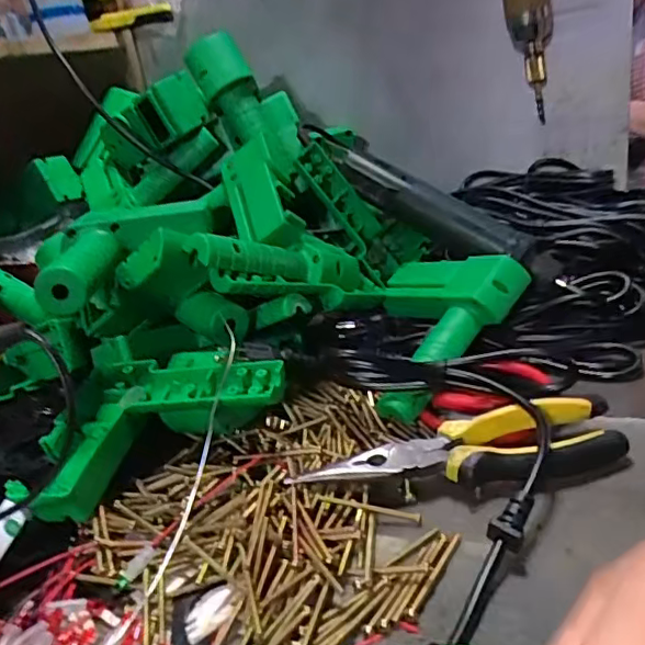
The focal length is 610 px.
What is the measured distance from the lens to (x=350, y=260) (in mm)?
521

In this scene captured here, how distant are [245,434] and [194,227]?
171mm

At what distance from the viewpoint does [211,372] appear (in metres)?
0.396

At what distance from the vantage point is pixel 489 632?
0.874 feet

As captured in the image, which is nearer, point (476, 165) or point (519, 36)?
point (519, 36)

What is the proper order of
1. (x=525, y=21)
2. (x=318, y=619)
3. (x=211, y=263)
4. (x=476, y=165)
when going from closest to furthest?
(x=318, y=619) < (x=211, y=263) < (x=525, y=21) < (x=476, y=165)

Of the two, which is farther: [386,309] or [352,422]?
[386,309]

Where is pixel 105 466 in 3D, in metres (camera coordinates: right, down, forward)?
(-0.132, 0.088, 0.371)

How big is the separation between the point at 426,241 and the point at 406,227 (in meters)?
0.033

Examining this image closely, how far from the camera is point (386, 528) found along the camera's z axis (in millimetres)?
339

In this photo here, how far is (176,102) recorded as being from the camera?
0.557m

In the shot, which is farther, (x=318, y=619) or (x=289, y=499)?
(x=289, y=499)

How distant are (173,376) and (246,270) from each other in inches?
3.57

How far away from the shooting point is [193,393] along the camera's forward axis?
0.400 meters

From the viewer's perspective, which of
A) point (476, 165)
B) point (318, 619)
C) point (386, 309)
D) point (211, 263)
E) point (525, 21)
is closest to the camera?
point (318, 619)

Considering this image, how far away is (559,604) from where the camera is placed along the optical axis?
276 mm

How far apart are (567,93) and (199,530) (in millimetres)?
629

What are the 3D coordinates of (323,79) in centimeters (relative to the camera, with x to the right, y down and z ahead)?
(0.1, -32.4, 80.5)

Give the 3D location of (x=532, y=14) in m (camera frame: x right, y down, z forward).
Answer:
(0.216, -0.316, 0.623)

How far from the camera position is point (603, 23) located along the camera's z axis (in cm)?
69.8

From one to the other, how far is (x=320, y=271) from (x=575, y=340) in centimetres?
20.6

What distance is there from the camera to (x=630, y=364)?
44.9 centimetres

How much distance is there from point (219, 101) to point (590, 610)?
20.82 inches
